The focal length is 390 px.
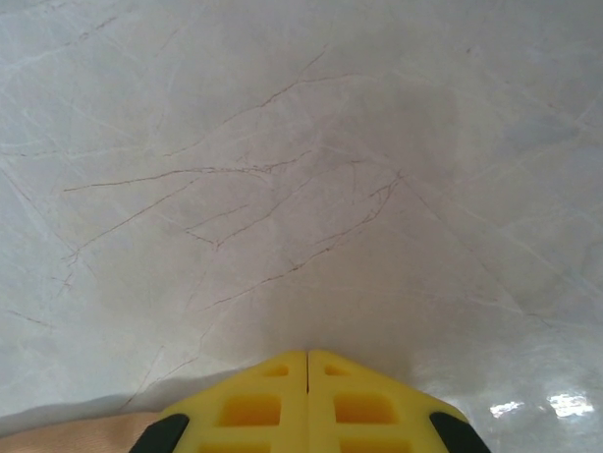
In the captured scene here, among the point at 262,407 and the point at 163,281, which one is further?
the point at 163,281

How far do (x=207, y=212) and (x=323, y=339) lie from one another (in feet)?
0.13

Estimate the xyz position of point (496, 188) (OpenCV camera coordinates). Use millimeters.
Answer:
(39, -8, 77)

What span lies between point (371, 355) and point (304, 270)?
1.00 inches

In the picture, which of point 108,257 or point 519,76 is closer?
point 519,76

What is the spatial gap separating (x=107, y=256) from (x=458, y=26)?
95 mm

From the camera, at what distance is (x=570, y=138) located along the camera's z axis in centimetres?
7.3

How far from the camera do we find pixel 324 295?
0.09 metres

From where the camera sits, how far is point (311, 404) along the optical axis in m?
0.07

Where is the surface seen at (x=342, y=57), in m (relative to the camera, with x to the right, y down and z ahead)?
(0.008, -0.034, 0.078)

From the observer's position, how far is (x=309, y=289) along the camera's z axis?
0.294 ft

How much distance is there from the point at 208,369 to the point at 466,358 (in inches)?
2.48

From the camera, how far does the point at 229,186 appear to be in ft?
0.29

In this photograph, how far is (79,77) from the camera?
0.09 m

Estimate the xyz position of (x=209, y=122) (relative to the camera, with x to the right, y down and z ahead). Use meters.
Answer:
(-0.020, -0.023, 0.086)

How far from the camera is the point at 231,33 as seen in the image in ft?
0.27

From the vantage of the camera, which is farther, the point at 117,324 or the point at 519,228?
the point at 117,324

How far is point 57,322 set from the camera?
0.11 meters

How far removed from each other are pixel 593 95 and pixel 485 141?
0.02m

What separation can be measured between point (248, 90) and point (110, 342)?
76 mm

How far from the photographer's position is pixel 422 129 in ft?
0.26
